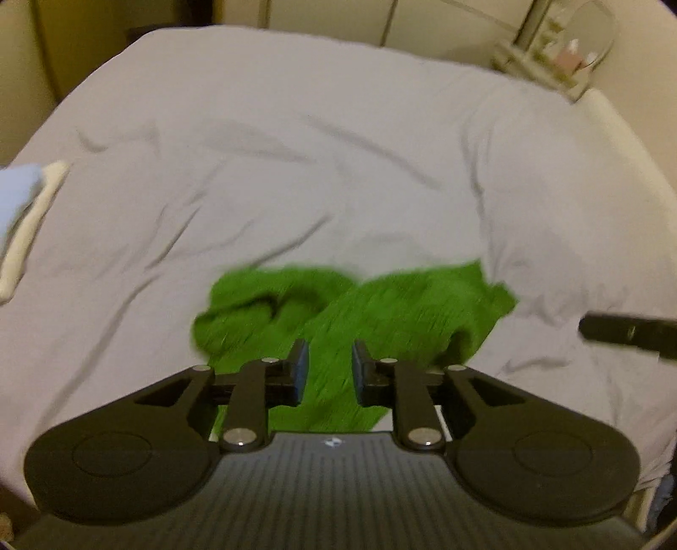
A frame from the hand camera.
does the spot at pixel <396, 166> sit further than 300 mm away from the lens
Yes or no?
yes
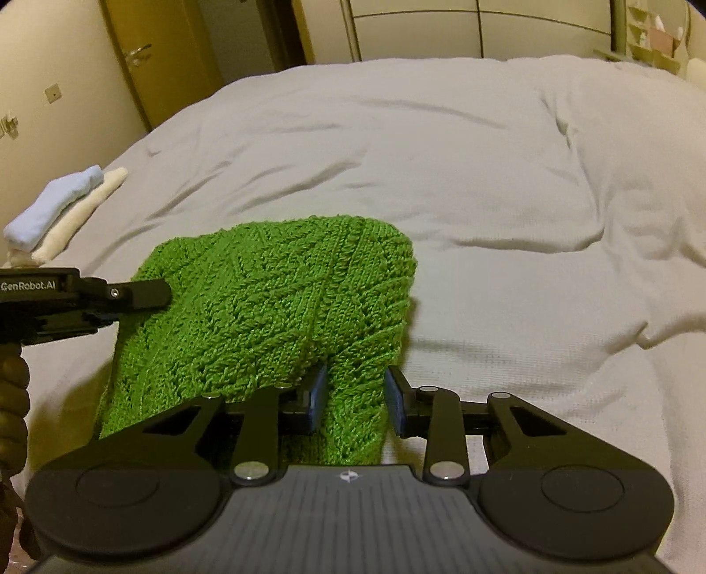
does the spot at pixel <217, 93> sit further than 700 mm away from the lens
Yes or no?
yes
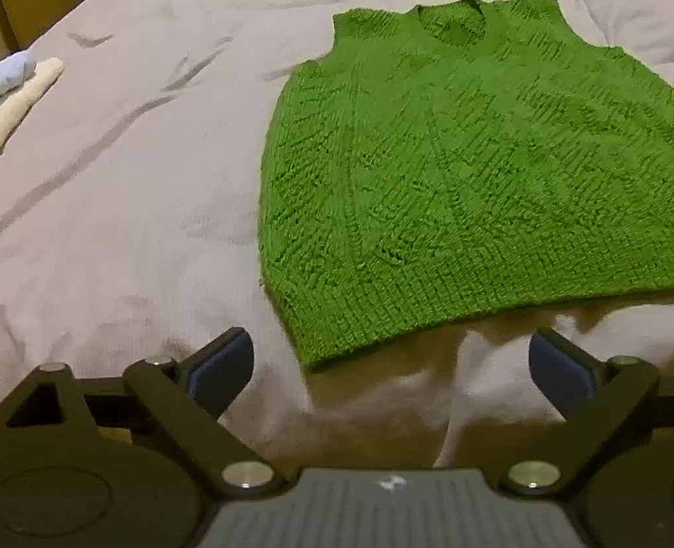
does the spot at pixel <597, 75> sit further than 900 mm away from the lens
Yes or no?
no
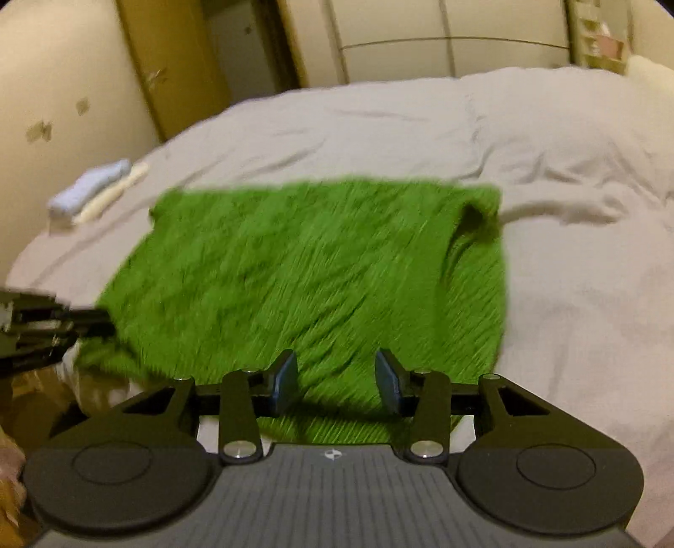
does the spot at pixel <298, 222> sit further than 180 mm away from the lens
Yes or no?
yes
